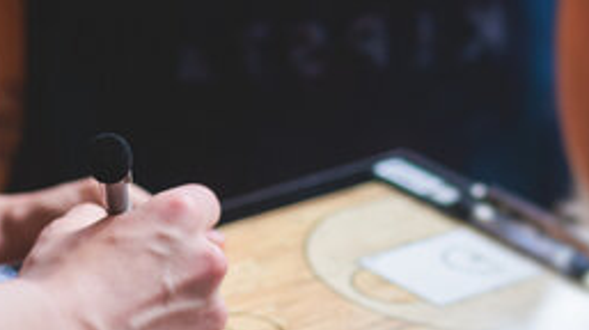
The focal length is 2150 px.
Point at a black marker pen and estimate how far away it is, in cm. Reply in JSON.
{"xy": [113, 168], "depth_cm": 101.5}
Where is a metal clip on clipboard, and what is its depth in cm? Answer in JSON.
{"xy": [509, 223], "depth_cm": 114.0}
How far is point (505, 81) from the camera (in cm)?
142.5
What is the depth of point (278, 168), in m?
1.381
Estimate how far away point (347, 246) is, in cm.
112.3
